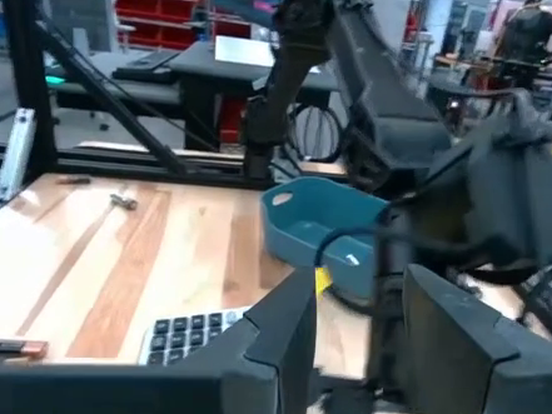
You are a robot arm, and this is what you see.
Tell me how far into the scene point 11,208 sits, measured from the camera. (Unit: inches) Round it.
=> 24 inches.
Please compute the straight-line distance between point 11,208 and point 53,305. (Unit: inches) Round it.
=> 10 inches.
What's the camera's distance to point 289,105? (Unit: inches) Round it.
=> 25 inches.
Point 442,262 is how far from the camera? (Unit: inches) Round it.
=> 9 inches.
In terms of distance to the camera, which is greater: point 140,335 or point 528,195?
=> Point 140,335.
